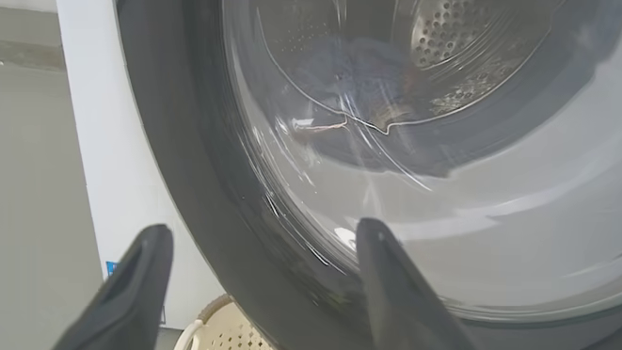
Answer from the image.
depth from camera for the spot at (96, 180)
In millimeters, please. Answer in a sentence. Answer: Seen from the camera, the spot at (96, 180) lies at a depth of 451 mm.
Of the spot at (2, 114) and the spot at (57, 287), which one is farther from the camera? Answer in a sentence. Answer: Of the spot at (57, 287) and the spot at (2, 114), the camera is farther from the spot at (2, 114).
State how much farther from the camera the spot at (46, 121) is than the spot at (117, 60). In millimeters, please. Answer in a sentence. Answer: Measured from the camera, the spot at (46, 121) sits behind the spot at (117, 60) by 535 mm.
